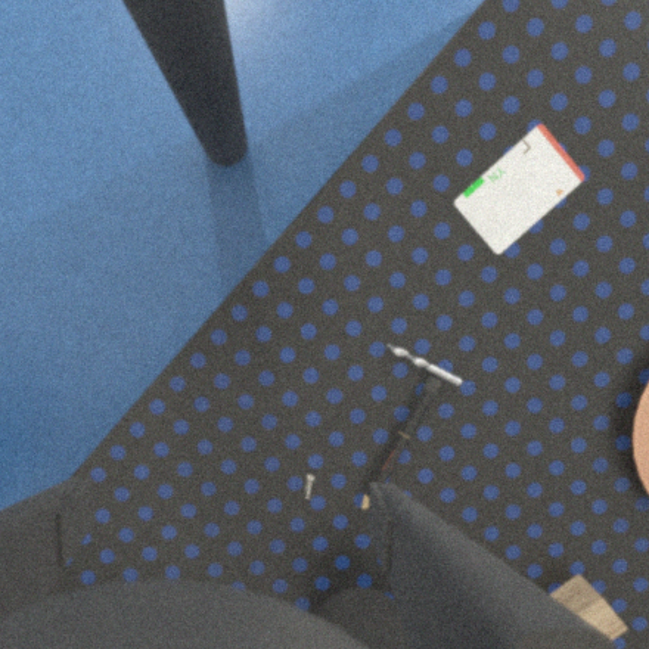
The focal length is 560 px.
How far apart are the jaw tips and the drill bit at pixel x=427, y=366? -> 316 mm
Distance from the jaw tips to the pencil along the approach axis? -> 281 mm
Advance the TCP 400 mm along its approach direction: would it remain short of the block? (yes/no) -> no
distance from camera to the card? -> 423 mm
